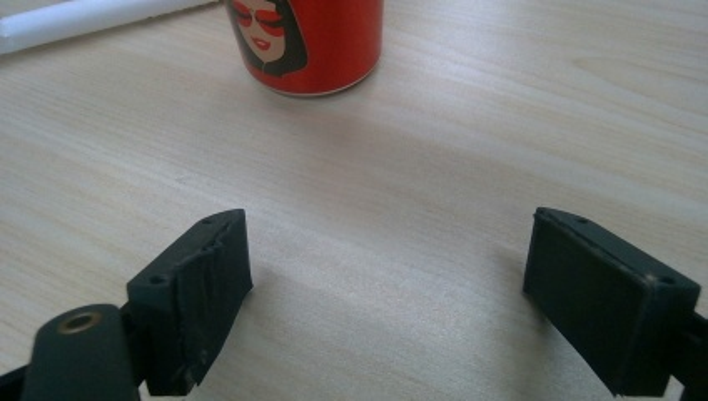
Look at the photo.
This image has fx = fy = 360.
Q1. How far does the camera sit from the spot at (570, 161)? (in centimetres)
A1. Looks like 12.6 cm.

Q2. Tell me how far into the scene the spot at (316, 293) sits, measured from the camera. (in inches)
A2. About 4.1 in from the camera.

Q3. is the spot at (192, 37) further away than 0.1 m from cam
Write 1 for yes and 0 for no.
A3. 1

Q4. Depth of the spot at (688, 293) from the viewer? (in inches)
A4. Its depth is about 2.2 in.

